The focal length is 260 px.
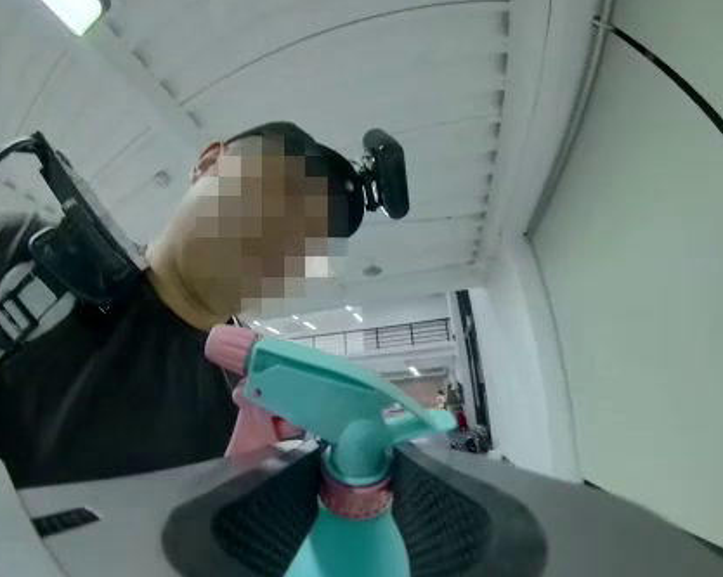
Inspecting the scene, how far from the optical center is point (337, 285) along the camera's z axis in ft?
12.154

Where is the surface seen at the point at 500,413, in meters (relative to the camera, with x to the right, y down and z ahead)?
(1.857, 1.620, 2.998)

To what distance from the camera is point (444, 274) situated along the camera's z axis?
3.370m

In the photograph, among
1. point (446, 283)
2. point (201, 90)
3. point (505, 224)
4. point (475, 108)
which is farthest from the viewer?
point (446, 283)

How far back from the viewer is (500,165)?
1.818 m

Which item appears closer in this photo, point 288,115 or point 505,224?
point 288,115

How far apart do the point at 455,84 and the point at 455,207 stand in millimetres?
1171

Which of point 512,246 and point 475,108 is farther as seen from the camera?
point 512,246

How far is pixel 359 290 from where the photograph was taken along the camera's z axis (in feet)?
12.004

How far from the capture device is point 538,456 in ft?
5.776

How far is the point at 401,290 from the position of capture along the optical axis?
137.80 inches

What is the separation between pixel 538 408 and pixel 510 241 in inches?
59.50

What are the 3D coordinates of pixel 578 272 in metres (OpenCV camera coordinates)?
(1.452, -0.135, 1.478)

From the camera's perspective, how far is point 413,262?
3260mm

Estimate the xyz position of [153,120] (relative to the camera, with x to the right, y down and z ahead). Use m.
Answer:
(-1.220, -1.038, 1.181)

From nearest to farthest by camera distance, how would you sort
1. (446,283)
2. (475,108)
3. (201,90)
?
(201,90) → (475,108) → (446,283)

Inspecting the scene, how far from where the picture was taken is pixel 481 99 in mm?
1436

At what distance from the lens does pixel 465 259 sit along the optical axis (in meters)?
3.219

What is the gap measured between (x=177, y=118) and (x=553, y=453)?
3.525 m

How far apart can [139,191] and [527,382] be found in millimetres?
3791

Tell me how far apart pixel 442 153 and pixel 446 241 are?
1.202m

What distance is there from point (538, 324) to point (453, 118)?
1703mm
